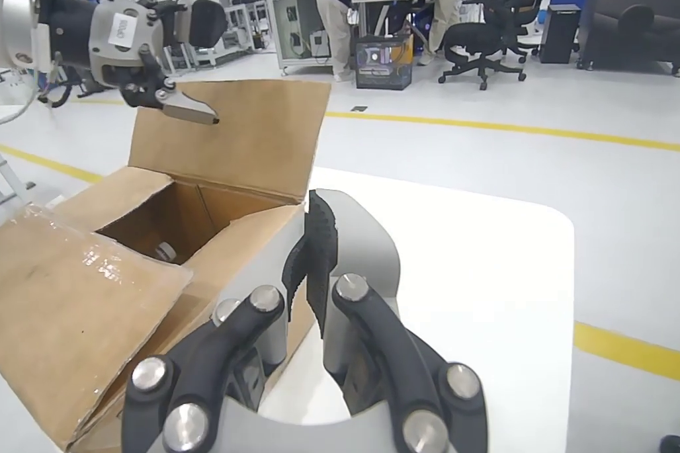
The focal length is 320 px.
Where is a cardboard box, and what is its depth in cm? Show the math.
Location: (67, 295)
Edges: (12, 388), (317, 139)
Size in pixels = sqrt((317 - 12)^2 + (388 - 139)^2) = 394 px
Actual size: about 29.5 cm
Distance = focal length * actual size / size in pixels = 320 * 29.5 / 394 = 24.0 cm
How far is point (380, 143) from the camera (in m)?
2.089
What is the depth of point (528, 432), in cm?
25.9
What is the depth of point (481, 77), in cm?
260.9
